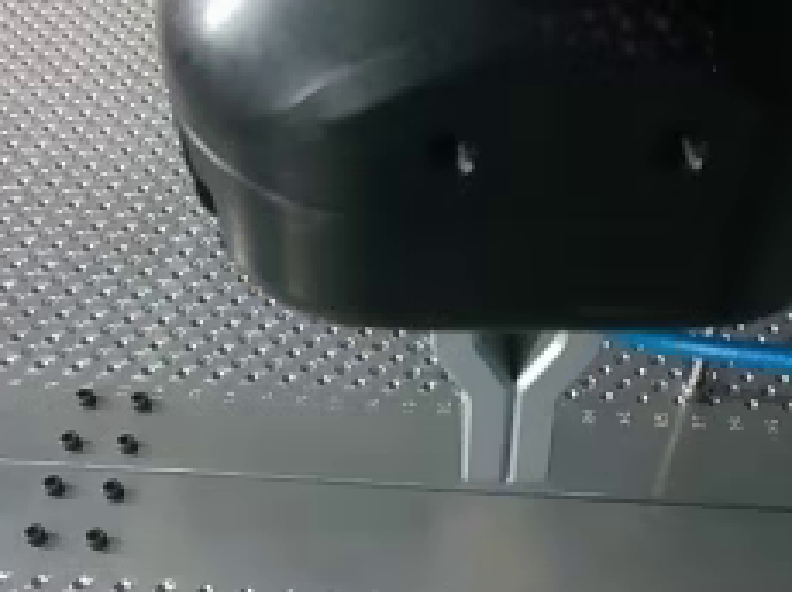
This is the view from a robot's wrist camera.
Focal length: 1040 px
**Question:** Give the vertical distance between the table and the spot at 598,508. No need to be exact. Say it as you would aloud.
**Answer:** Zero centimetres.

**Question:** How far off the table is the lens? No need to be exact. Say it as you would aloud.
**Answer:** Forty-four centimetres.

